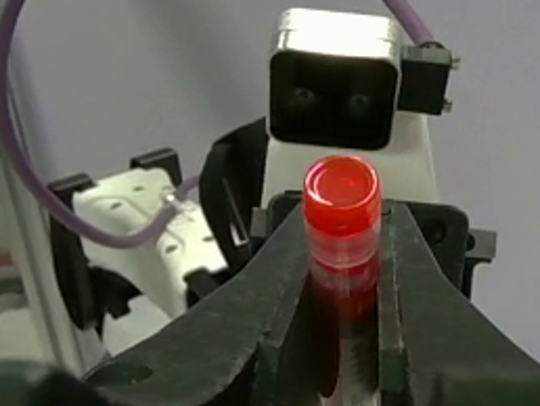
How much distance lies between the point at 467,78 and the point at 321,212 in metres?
0.63

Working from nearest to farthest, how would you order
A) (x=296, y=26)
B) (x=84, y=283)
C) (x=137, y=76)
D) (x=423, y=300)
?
(x=423, y=300) < (x=296, y=26) < (x=84, y=283) < (x=137, y=76)

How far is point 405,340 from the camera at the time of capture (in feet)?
0.28

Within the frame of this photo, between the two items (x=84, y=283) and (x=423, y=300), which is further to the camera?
(x=84, y=283)

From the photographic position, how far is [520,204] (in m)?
0.74

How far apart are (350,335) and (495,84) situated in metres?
0.62

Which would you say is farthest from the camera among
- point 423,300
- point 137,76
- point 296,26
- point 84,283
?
point 137,76

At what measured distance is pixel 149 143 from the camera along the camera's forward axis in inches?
30.23

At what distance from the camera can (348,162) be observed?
0.364 feet

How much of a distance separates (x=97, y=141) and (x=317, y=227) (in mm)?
691

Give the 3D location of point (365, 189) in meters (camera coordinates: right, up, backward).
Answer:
(0.013, 0.002, -0.108)

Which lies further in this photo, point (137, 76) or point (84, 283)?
point (137, 76)

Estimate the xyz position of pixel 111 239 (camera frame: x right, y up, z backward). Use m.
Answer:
(-0.094, -0.021, -0.518)

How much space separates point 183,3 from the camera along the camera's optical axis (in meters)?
0.71

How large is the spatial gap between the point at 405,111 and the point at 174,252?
234mm

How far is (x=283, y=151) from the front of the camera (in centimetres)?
28.7

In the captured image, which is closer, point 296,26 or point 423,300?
point 423,300

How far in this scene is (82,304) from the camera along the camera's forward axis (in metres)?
0.61

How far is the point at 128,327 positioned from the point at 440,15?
1.161 feet

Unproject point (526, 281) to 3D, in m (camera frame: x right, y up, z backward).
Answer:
(0.243, -0.075, -0.766)

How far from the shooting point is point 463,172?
2.411 ft

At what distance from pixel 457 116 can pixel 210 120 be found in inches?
8.69

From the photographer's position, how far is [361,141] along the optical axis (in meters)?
0.28
